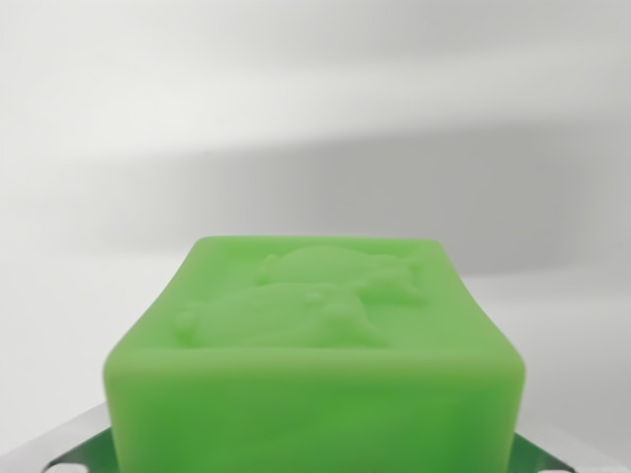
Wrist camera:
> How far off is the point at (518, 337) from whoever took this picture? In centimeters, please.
Approximately 22.3 centimeters.
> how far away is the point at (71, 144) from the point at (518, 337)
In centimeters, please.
I get 20.5 centimeters.
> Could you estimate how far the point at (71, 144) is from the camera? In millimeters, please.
Roughly 200 millimeters from the viewpoint.
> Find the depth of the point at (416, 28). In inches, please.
Depth: 7.3 inches.
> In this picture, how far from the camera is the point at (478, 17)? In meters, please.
About 0.185 meters.
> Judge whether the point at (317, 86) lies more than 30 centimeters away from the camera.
no
